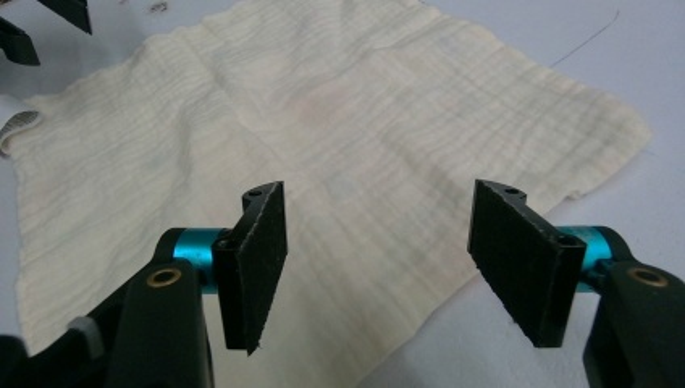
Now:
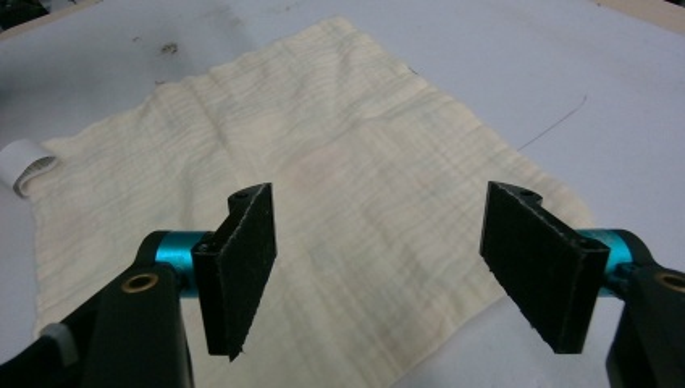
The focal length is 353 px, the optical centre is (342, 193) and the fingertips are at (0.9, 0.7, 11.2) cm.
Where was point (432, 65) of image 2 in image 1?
out of view
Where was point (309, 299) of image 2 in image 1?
[328, 229]
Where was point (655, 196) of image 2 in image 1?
out of view
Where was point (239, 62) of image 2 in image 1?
[234, 10]
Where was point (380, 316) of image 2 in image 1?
[411, 243]
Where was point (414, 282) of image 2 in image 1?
[448, 202]
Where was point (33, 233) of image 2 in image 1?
[15, 189]
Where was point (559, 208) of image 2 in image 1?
[605, 115]
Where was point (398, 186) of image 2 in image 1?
[418, 111]
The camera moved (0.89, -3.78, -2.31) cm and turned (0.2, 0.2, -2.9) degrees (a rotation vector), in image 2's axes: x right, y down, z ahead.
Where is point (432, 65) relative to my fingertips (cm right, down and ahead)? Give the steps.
Match in image 1: out of view, so can't triangulate
Estimated depth ≈ 28.1 cm
Right of the camera = (x - centre x) * depth / focal length = (432 - 342) * 28.1 / 353 = 7.2 cm
Down from the camera = (y - centre y) * depth / focal length = (65 - 193) * 28.1 / 353 = -10.2 cm
From the fingertips = (right, down, depth) - fingertips = (7.2, -10.2, 28.1) - (0.9, 0.7, 11.2) = (6.3, -10.9, 16.9) cm
Would closing now pinch that exact spot? no
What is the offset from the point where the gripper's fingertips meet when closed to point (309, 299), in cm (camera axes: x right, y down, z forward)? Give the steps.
Match in image 1: (328, 229)
Lens distortion: small
Without the rotation = (328, 229) rotated by (-0.2, -0.2, 2.9) degrees = (325, 229)
Parallax in y = 229 - 299 = -70 px
Pixels from centre = 229 - 193 = 36 px
Depth = (focal length * move down - pixels from centre * move ahead) / parallax = (353 * (-3.78) - 36 * (-2.31)) / (-70) = (-1334.34 - (-83.16)) / (-70) = -1251.18 / (-70) = 17.9 cm
Right of the camera = (x - centre x) * depth / focal length = (309 - 342) * 17.9 / 353 = -1.7 cm
Down from the camera = (y - centre y) * depth / focal length = (299 - 193) * 17.9 / 353 = 5.4 cm
From the fingertips = (right, down, depth) - fingertips = (-1.7, 5.4, 17.9) - (0.9, 0.7, 11.2) = (-2.6, 4.7, 6.7) cm
Would closing now pinch that exact spot? no
